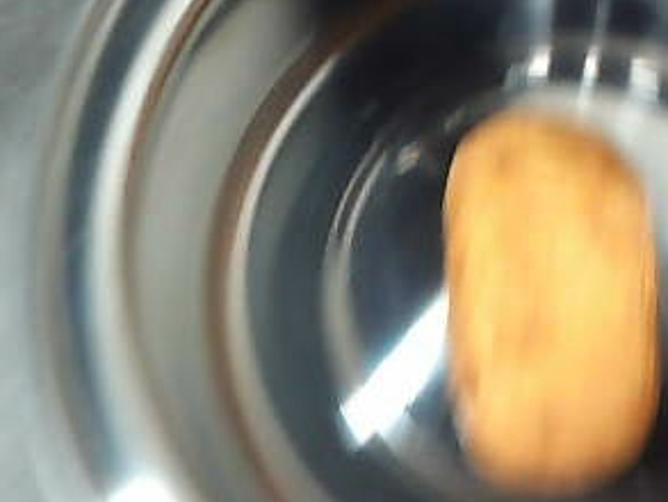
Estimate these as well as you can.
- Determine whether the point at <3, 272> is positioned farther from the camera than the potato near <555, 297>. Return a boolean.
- true
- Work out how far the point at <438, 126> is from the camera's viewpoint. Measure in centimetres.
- Maybe 30.5 centimetres.
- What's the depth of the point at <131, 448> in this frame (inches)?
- 8.9 inches from the camera.
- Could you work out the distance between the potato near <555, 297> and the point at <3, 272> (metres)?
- About 0.219 metres apart.
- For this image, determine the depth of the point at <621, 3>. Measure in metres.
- About 0.278 metres from the camera.
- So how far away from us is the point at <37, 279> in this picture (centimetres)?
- Estimated at 23.1 centimetres.
